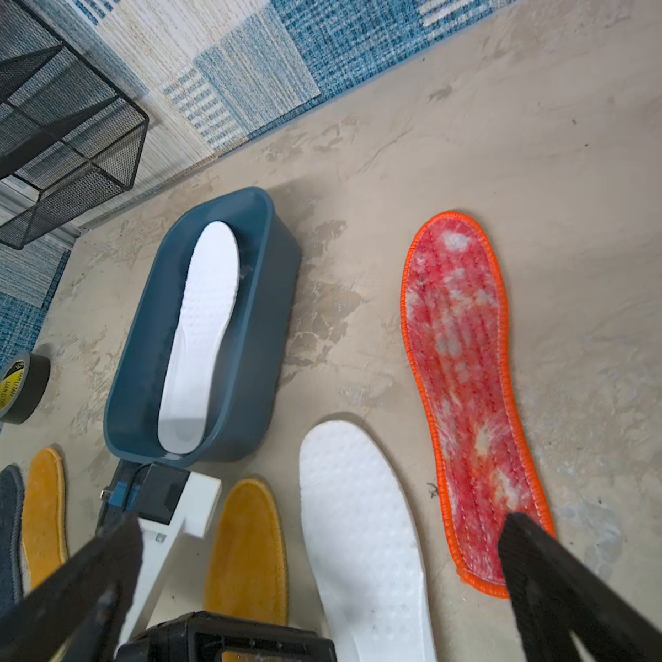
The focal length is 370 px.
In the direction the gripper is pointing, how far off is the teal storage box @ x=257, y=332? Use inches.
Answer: Around 8.5 inches forward.
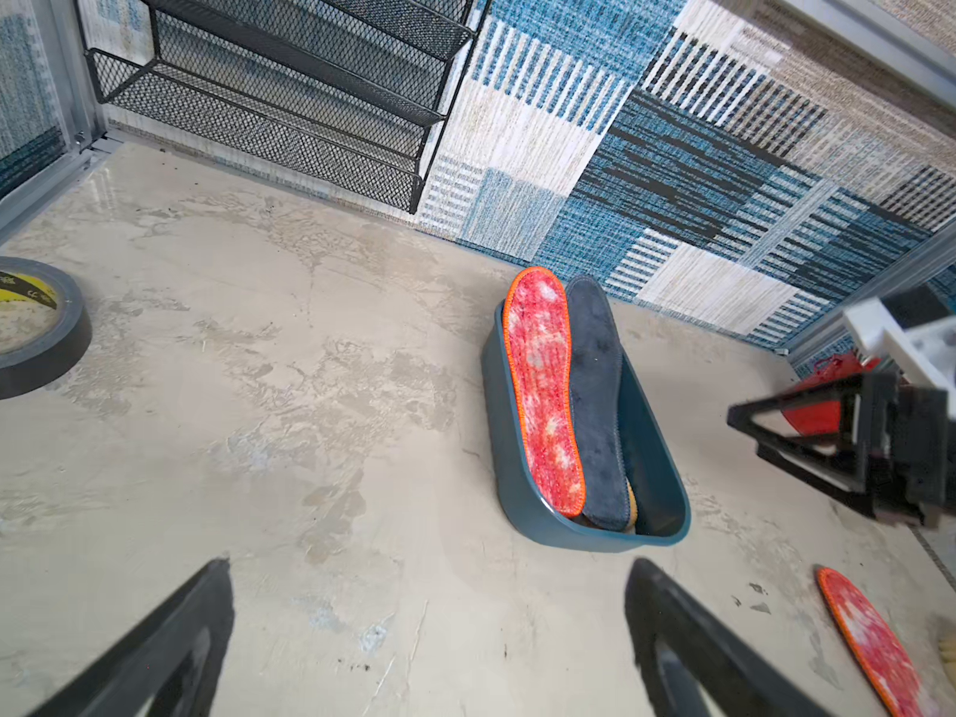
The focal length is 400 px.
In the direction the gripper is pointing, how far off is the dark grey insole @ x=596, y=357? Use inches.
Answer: Around 12.6 inches forward.
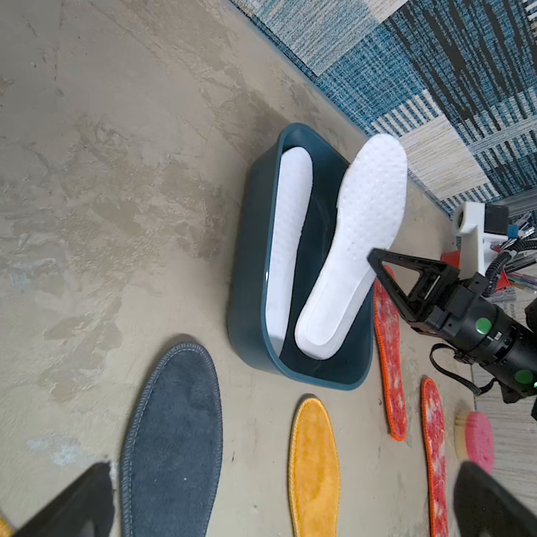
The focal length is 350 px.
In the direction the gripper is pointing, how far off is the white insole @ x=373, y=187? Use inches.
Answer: Around 12.4 inches forward.
